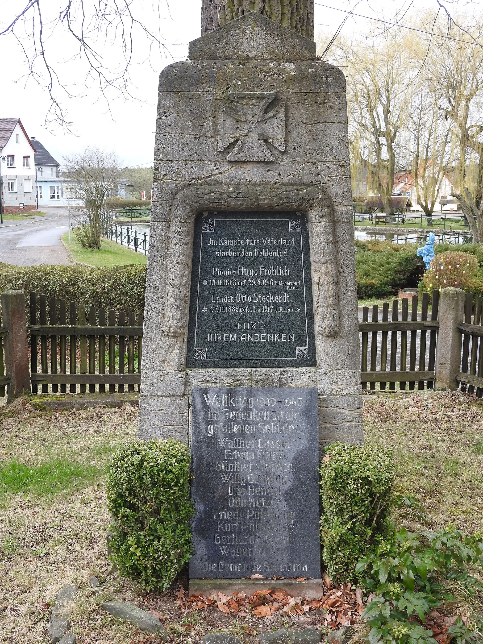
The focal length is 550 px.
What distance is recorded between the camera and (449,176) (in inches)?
829

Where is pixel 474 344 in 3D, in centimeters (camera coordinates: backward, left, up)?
(-704, -298, -29)

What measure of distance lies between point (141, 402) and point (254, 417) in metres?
0.76

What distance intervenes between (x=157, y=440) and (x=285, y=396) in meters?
0.82

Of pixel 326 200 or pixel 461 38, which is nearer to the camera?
pixel 326 200

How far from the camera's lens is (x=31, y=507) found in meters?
4.35

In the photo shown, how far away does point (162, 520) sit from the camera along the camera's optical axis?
309 cm

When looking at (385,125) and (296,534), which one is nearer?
(296,534)

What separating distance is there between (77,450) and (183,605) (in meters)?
2.80

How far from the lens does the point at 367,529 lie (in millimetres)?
3039

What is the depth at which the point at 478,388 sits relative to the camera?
716 cm

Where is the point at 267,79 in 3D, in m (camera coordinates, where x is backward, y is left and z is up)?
(-3.45, -0.16, 1.52)

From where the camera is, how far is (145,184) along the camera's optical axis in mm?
55531

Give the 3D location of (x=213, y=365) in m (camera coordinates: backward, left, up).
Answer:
(-3.54, 0.18, -0.28)

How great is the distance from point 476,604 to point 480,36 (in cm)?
1914

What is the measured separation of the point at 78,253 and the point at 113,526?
20.4 m

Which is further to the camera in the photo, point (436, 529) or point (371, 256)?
point (371, 256)

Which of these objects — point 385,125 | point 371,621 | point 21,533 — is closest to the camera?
point 371,621

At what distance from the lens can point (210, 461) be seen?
3.35m

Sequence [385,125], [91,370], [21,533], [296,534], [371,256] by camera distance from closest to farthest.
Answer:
[296,534] < [21,533] < [91,370] < [371,256] < [385,125]

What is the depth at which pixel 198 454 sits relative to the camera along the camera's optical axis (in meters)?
3.34

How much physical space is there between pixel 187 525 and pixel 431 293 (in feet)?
37.2

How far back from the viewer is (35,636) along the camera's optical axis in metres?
2.93
